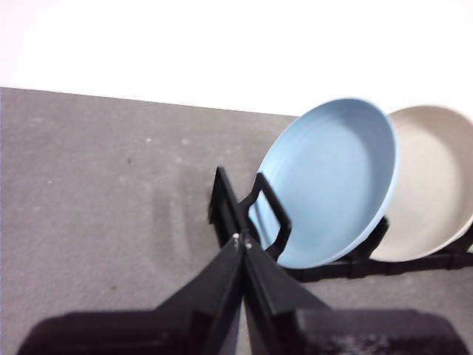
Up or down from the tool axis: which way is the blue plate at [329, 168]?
The gripper should go down.
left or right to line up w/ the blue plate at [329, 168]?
Right, that's it.
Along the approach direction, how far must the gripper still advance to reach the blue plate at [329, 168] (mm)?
About 259 mm, forward only.
